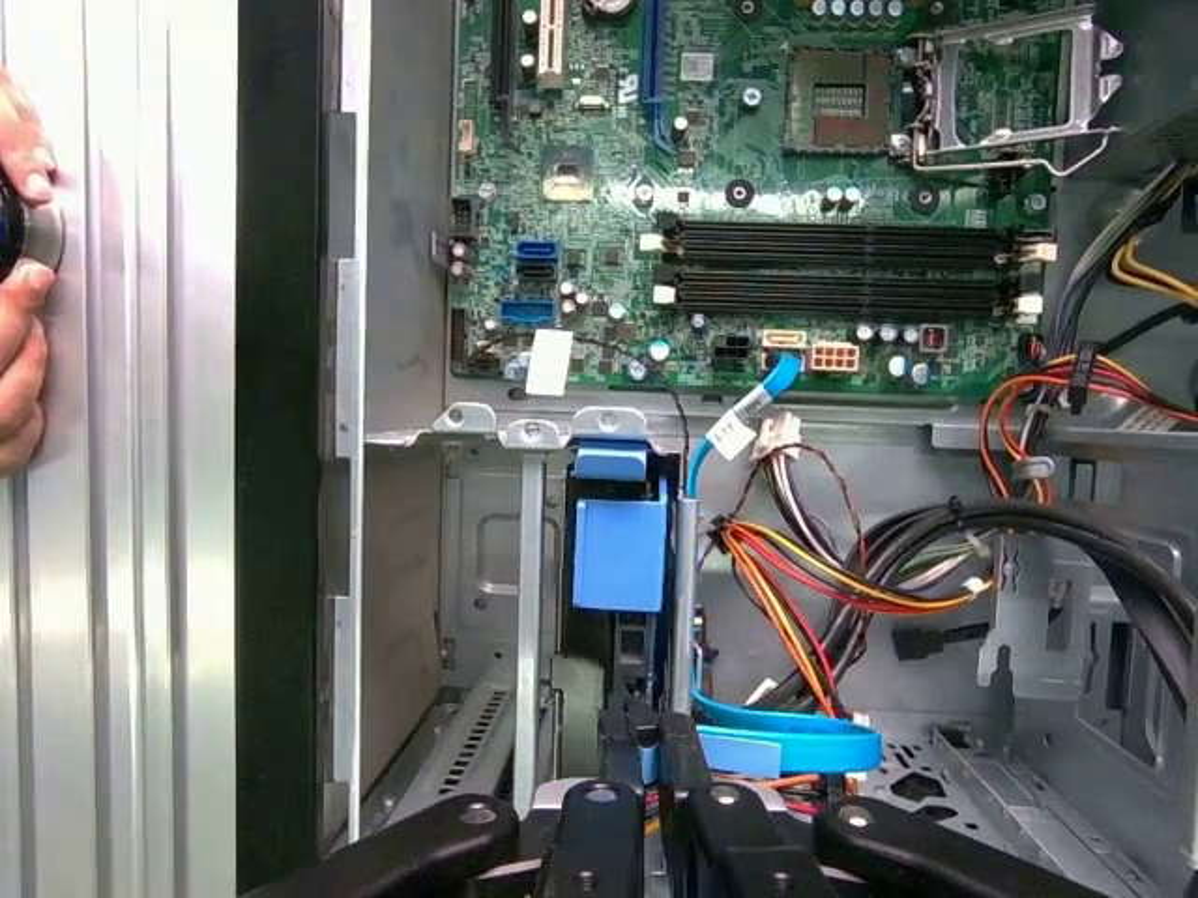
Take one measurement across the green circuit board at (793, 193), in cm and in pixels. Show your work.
Physical size ≈ 24.3 cm
Endpoints: (452, 183), (1048, 201)
Size in pixels = sqrt((1048 - 452)^2 + (201 - 183)^2) = 596 px
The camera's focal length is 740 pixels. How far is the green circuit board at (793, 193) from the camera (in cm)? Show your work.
Depth = focal length * physical size / size in pixels = 740 * 24.3 / 596 = 30.2 cm
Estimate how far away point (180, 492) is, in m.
0.347
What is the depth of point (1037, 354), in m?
0.288
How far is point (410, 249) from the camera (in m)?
0.272
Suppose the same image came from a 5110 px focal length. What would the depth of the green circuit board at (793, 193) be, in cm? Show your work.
Depth = focal length * physical size / size in pixels = 5110 * 24.3 / 596 = 208.3 cm
